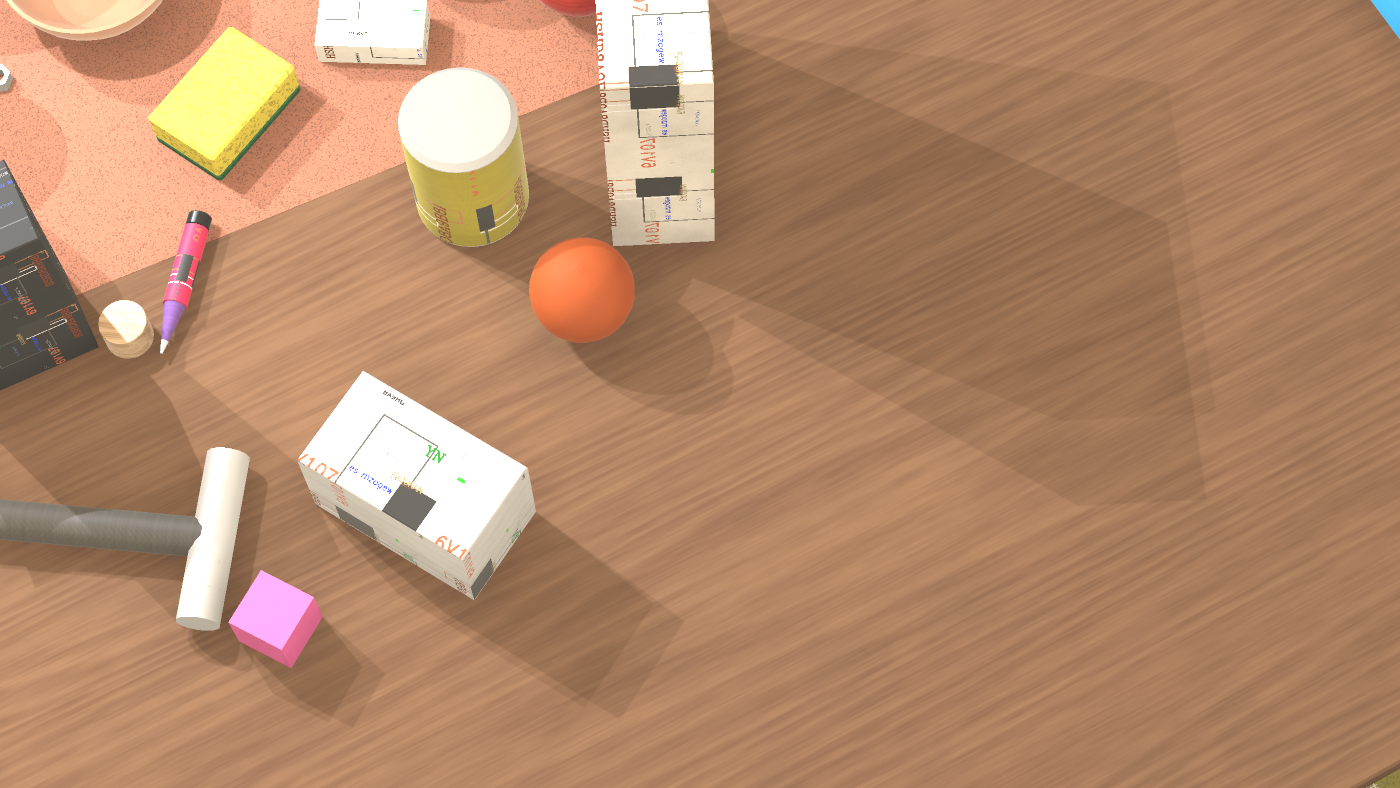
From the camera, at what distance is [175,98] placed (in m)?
1.656

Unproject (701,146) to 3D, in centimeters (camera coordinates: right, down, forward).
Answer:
(0.1, -14.9, 152.8)

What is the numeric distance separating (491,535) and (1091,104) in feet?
1.659

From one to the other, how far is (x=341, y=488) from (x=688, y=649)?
0.758 ft

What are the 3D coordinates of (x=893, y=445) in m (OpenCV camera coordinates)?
(0.122, 0.032, 1.590)

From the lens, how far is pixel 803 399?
5.257ft

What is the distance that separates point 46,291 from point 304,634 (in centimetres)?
26.0

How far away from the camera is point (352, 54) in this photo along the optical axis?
1.690m

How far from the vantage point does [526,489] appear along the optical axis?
1.527 metres

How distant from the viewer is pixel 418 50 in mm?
1682

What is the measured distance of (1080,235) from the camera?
1.647m

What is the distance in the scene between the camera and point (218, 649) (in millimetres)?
1540

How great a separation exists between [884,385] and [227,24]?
512mm

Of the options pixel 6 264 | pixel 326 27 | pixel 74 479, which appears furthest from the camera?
pixel 326 27

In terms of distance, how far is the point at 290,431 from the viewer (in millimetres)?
1596

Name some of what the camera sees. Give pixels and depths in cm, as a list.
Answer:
- sponge (225,103): 165.4 cm

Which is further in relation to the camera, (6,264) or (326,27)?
(326,27)

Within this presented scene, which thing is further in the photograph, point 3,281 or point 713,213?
point 713,213
